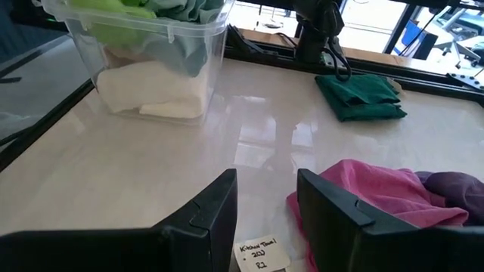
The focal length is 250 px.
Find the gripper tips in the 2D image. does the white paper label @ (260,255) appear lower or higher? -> In the 2D image, the white paper label @ (260,255) appears lower than the gripper tips.
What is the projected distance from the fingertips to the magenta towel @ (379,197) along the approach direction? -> The magenta towel @ (379,197): 10.0 cm.
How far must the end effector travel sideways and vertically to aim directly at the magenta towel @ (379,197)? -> Translate 11.5 cm to the right and 8.0 cm down.
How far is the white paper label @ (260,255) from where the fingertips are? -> The fingertips are 15.6 cm from the white paper label @ (260,255).
